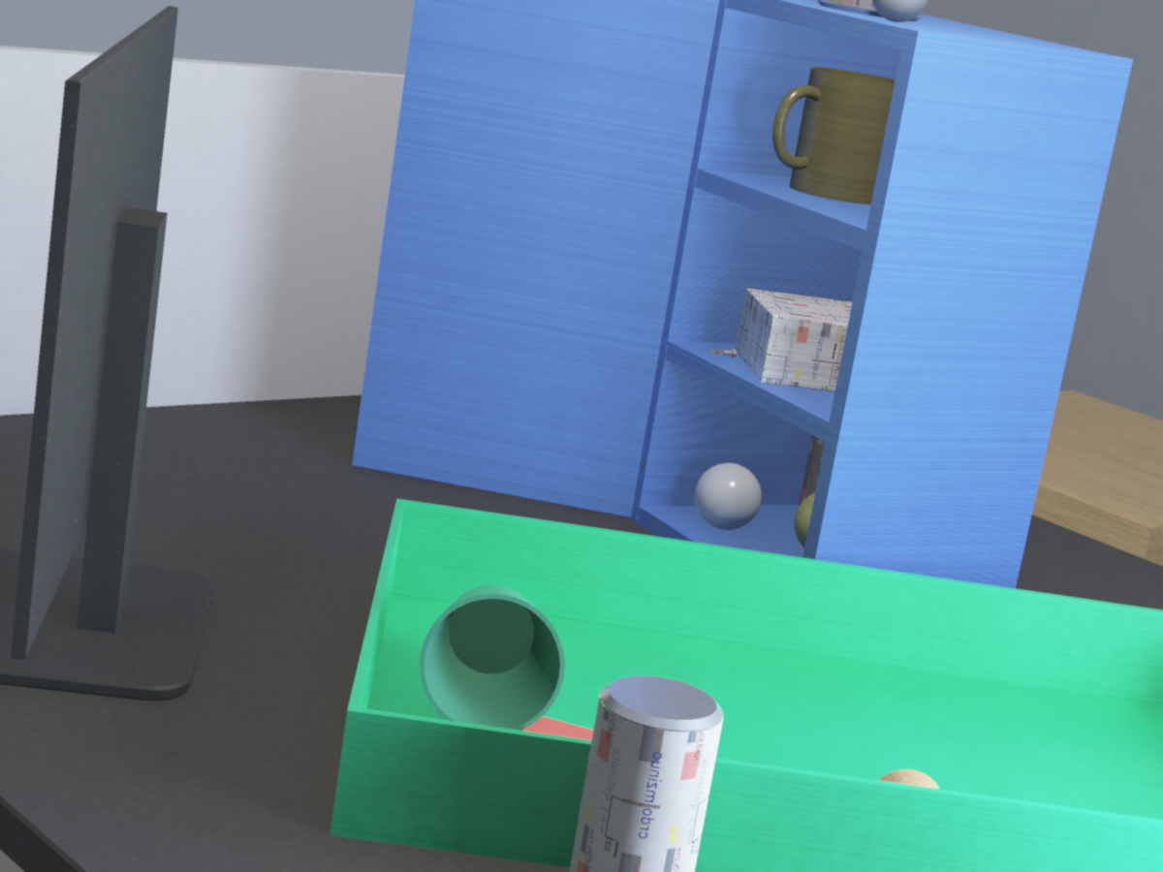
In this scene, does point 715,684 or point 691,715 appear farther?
point 715,684

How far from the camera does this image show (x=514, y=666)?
1.391 metres

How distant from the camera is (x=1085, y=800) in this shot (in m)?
1.378

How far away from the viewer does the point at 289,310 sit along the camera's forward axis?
79.32 inches

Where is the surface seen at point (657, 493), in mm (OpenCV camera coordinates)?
(66, 50, 1830)

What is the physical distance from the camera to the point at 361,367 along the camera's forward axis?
6.869 feet

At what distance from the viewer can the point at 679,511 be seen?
72.09 inches

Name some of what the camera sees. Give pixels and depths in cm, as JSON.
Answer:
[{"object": "ball", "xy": [728, 496], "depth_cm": 176.6}, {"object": "mug", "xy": [836, 134], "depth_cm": 168.1}]

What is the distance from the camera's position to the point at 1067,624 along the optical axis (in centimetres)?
156.3

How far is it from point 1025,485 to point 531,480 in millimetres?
425

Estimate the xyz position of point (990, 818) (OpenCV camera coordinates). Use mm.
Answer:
(227, 212, 1172)

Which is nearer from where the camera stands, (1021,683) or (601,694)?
(601,694)

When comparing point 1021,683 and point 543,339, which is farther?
point 543,339

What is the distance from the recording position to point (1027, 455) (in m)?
1.682

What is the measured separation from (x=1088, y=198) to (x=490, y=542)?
53.6 centimetres

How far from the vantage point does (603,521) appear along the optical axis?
5.965 feet

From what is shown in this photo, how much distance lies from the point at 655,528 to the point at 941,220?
0.393 metres

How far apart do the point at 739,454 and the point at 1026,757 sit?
1.635ft
